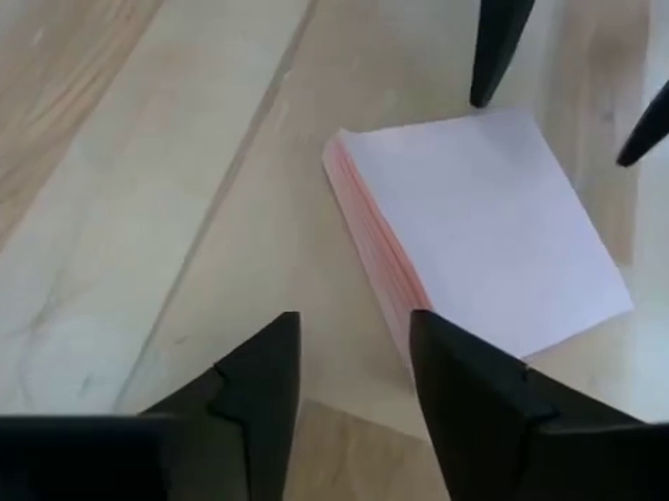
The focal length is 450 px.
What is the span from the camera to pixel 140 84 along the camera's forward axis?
13.7cm

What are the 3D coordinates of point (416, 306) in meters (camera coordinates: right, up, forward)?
(0.022, -0.016, 0.126)

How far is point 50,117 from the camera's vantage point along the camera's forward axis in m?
0.13

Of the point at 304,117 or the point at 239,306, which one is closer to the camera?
the point at 239,306

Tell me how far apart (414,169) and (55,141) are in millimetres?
106

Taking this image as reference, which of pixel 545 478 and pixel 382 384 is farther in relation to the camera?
pixel 382 384

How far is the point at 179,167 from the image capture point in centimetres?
13.0

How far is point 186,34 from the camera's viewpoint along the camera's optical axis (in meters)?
0.15

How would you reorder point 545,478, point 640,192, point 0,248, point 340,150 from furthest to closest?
point 640,192, point 340,150, point 0,248, point 545,478

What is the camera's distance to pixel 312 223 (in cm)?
13.3

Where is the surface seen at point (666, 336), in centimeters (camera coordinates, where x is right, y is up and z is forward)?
(10.6, -2.7, 14.6)

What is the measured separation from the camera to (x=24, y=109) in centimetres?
12.7

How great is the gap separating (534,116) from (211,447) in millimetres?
164

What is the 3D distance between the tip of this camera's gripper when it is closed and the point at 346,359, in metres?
0.02

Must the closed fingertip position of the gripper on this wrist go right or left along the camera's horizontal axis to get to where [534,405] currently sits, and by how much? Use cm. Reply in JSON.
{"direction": "right", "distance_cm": 2.1}

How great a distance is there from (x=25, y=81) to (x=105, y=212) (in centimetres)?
4.9

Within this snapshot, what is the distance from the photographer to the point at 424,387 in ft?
0.31

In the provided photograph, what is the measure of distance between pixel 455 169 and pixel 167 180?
0.09 metres

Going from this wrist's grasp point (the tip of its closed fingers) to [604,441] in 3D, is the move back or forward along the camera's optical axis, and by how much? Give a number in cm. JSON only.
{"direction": "back", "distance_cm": 6.4}

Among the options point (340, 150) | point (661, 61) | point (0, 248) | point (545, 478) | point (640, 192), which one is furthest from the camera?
point (661, 61)

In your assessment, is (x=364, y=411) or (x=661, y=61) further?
(x=661, y=61)

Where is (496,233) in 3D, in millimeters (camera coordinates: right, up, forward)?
(50, 5, 140)

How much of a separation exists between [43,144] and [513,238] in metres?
0.14

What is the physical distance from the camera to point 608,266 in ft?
0.48

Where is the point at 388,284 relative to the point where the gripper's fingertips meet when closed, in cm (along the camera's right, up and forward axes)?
(0.9, 1.0, 2.0)

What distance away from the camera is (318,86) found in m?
0.15

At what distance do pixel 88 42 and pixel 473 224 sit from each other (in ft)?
0.43
